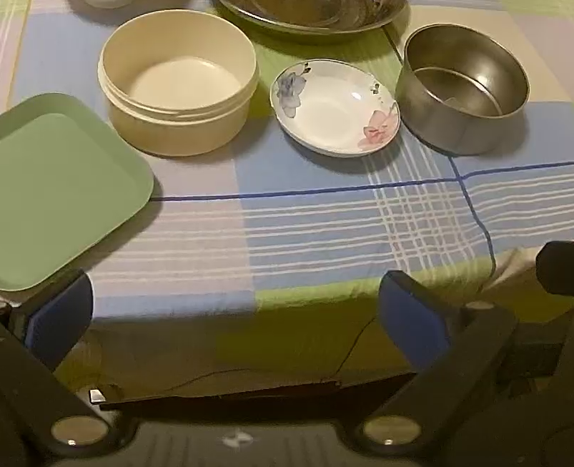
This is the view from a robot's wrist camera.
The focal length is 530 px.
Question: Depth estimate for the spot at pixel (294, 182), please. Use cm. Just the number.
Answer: 38.6

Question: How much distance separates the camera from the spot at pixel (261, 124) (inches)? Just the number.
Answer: 16.1

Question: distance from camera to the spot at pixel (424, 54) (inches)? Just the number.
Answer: 17.8

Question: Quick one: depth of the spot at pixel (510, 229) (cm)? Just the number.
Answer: 38.9

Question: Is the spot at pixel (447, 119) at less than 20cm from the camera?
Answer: No.

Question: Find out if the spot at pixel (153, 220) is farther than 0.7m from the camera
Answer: No.

